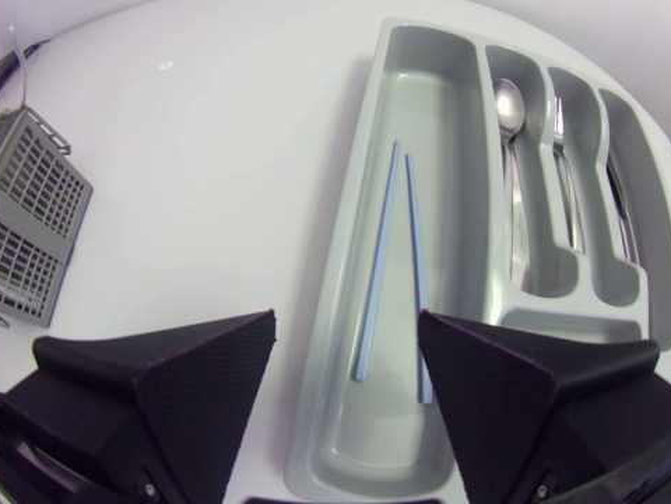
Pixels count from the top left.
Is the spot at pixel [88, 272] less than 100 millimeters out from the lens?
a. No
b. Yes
a.

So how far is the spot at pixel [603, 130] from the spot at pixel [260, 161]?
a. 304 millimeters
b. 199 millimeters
a.

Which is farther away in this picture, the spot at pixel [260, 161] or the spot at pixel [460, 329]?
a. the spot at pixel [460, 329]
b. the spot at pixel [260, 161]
b.

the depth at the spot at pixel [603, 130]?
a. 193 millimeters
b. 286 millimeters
a.

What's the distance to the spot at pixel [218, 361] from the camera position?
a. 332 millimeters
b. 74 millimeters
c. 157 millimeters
b.

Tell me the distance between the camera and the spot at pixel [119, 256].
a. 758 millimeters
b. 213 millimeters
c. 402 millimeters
b.

